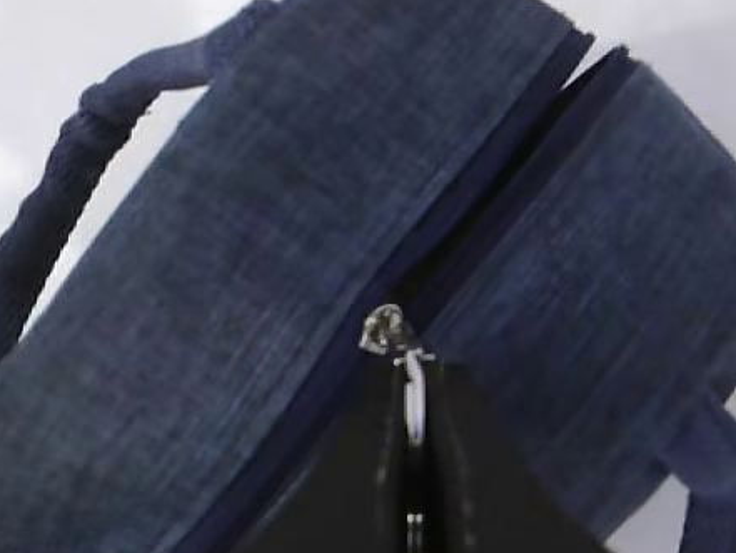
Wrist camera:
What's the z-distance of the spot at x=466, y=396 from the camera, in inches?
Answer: 4.1 inches
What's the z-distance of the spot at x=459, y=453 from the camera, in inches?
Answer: 3.6 inches
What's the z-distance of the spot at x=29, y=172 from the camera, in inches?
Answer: 14.1 inches
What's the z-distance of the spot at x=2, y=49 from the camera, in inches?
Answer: 14.3 inches
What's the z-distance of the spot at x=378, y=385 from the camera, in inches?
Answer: 4.3 inches
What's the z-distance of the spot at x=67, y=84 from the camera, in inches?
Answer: 14.1 inches
